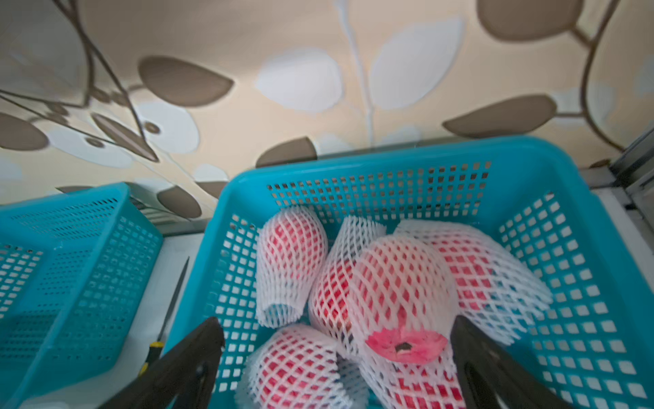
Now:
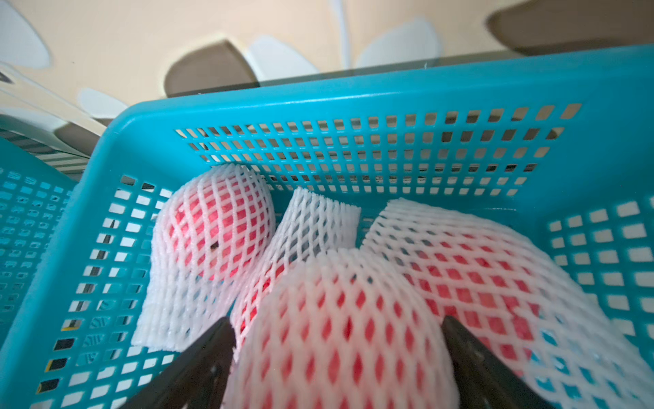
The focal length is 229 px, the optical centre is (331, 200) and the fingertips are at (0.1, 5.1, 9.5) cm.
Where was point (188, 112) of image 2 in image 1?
[277, 174]
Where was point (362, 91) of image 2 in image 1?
[383, 159]
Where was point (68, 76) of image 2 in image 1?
[198, 157]
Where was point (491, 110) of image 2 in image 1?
[450, 166]
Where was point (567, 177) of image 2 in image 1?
[499, 198]
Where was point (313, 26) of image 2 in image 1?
[354, 128]
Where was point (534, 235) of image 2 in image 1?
[493, 237]
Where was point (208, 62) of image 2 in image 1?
[290, 147]
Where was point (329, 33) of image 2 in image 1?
[362, 131]
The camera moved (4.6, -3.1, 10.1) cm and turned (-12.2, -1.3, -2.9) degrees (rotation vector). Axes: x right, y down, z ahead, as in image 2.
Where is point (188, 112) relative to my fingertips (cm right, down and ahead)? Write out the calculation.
Same point in image 1: (277, 174)
Lens distortion: small
Without the rotation = (277, 174) rotated by (12.2, 1.3, 2.9) degrees = (283, 120)
Disparity in x = 283 − 188 = 95 px
Pixels from centre = 283 − 331 = -48 px
Depth = (focal length × move right − pixels from centre × move ahead) / disparity = (229 × 4.6 − (-48) × 10.1) / 95 = (1053.4 − (-484.8)) / 95 = 1538.2 / 95 = 16.2 cm
Right of the camera ≈ -10.2 cm
Down from the camera ≈ -5.8 cm
Offset = (right, down, depth) − fingertips = (-10.2, -5.8, 16.2) − (0.1, 5.1, 9.5) = (-10.3, -10.9, 6.7) cm
If I closed now, would that point be between the fingertips? no
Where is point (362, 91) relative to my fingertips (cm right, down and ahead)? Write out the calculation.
Same point in image 1: (383, 159)
Lens distortion: small, but non-square pixels can throw off triangulation
Depth ≈ 12.2 cm
Right of the camera ≈ 1.6 cm
Down from the camera ≈ -5.4 cm
Offset = (right, down, depth) − fingertips = (1.6, -5.4, 12.2) − (0.1, 5.1, 9.5) = (1.5, -10.5, 2.7) cm
If I closed now, would that point be between the fingertips? no
